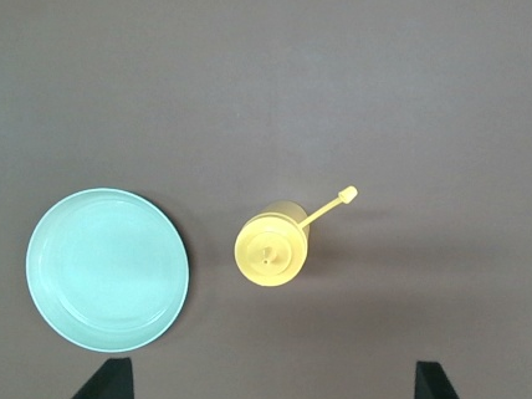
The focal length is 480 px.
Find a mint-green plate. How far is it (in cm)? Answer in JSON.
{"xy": [106, 261], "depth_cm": 58.8}
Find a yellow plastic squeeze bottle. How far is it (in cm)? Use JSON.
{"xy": [272, 240], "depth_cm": 40.7}
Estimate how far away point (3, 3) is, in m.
0.577
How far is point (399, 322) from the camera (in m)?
0.581
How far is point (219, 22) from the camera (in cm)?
56.5
